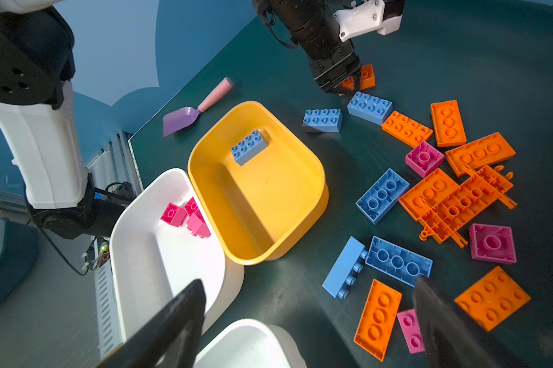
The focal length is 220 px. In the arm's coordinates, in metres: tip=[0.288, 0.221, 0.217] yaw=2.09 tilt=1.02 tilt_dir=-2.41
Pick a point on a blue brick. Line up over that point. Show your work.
Blue brick: pixel (378, 200)
Going straight down, the gripper lands at: (360, 294)
Error right in the image ≈ 0.040 m
Error up in the image ≈ 0.099 m
Image right, in the arm's axes = (cos(yaw), sin(yaw)) = (cos(2.09), sin(2.09)) = (-0.496, 0.868)
Image up, in the arm's axes = (-sin(yaw), cos(yaw)) = (-0.868, -0.496)
Move = error right × image right + error up × image up = 0.040 × (-0.496, 0.868) + 0.099 × (-0.868, -0.496) = (-0.106, -0.014) m
New position = tip + move = (0.288, 0.221) + (-0.106, -0.014) = (0.182, 0.207) m
Distance to move = √((-0.106)² + (-0.014)²) = 0.107 m
Lined up before moving (within 0.02 m)? 0.107 ≥ 0.02, so no
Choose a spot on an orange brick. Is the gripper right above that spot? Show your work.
Orange brick: pixel (376, 324)
Going straight down, the gripper lands at: (360, 294)
Error right in the image ≈ 0.015 m
Error up in the image ≈ -0.027 m
Image right, in the arm's axes = (cos(yaw), sin(yaw)) = (cos(2.09), sin(2.09)) = (-0.496, 0.868)
Image up, in the arm's axes = (-sin(yaw), cos(yaw)) = (-0.868, -0.496)
Move = error right × image right + error up × image up = 0.015 × (-0.496, 0.868) + (-0.027) × (-0.868, -0.496) = (0.016, 0.026) m
New position = tip + move = (0.288, 0.221) + (0.016, 0.026) = (0.304, 0.247) m
Distance to move = √(0.016² + 0.026²) = 0.031 m
Lined up (within 0.02 m)? 0.031 ≥ 0.02, so no
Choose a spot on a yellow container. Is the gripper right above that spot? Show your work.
Yellow container: pixel (264, 200)
Going straight down, the gripper lands at: (360, 294)
Error right in the image ≈ -0.137 m
Error up in the image ≈ 0.130 m
Image right, in the arm's axes = (cos(yaw), sin(yaw)) = (cos(2.09), sin(2.09)) = (-0.496, 0.868)
Image up, in the arm's axes = (-sin(yaw), cos(yaw)) = (-0.868, -0.496)
Move = error right × image right + error up × image up = -0.137 × (-0.496, 0.868) + 0.130 × (-0.868, -0.496) = (-0.045, -0.183) m
New position = tip + move = (0.288, 0.221) + (-0.045, -0.183) = (0.243, 0.038) m
Distance to move = √((-0.045)² + (-0.183)²) = 0.188 m
Lined up (within 0.02 m)? 0.188 ≥ 0.02, so no
